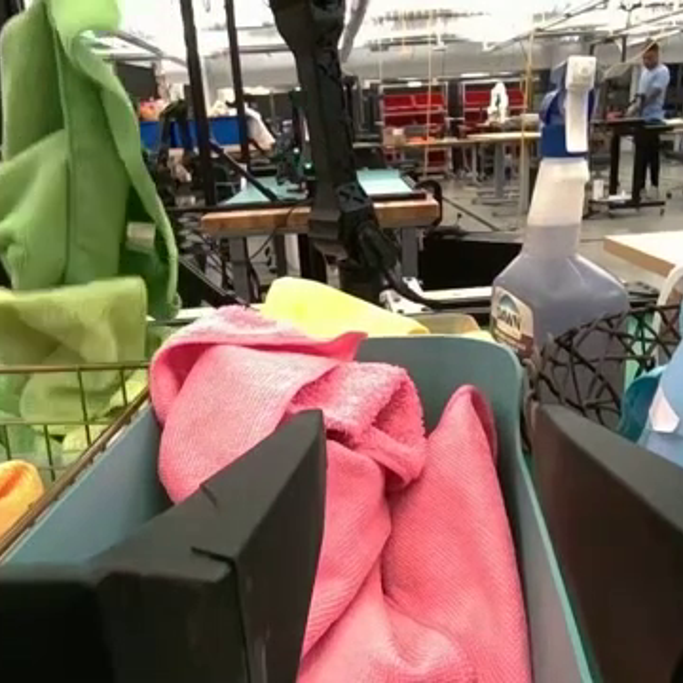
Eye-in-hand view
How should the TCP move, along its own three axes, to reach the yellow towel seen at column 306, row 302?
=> Left 62 mm / down 96 mm / forward 409 mm
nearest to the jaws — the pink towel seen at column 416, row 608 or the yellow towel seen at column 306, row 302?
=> The pink towel
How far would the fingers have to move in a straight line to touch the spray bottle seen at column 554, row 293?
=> 354 mm
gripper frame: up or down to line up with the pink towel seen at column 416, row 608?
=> Down
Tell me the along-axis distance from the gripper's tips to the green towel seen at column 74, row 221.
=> 308 mm
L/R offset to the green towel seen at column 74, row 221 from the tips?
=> Left 201 mm
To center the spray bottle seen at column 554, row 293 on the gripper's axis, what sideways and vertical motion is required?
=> Right 123 mm / down 64 mm
